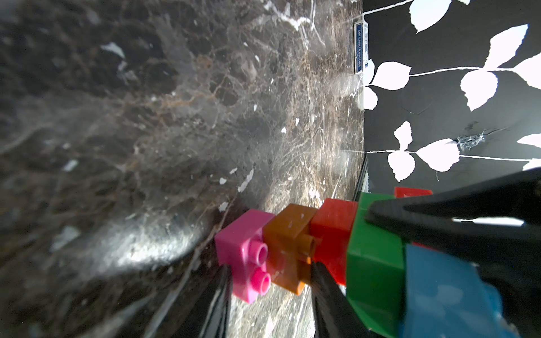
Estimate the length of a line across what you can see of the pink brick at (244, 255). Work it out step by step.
Real size ~ 2.5 cm
Edges: (217, 254), (266, 257)
Size in the image = sqrt((266 - 217)**2 + (257 - 254)**2) = 49 px
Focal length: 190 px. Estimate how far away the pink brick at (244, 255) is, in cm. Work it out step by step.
Depth = focal length * real size / size in the image = 190 * 2.5 / 49 = 9.7 cm
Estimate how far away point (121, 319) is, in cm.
6.5
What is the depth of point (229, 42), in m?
0.10
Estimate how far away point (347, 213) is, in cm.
10.6
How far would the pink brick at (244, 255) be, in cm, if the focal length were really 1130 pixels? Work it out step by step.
Depth = focal length * real size / size in the image = 1130 * 2.5 / 49 = 57.7 cm
